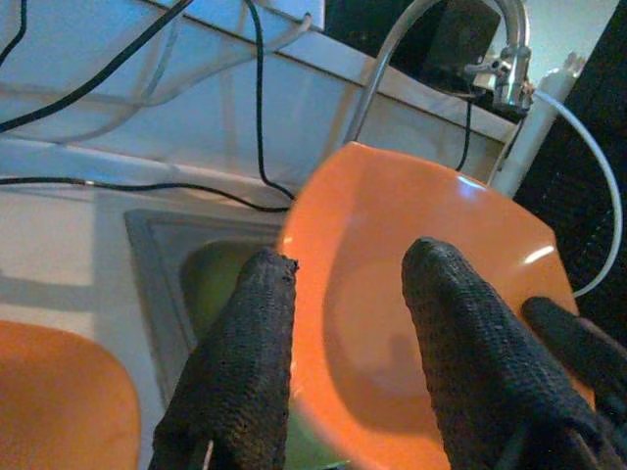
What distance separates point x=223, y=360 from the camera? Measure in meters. 0.062 metres.
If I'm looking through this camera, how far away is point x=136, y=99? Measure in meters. 0.428 metres.
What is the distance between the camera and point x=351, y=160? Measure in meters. 0.224 metres.
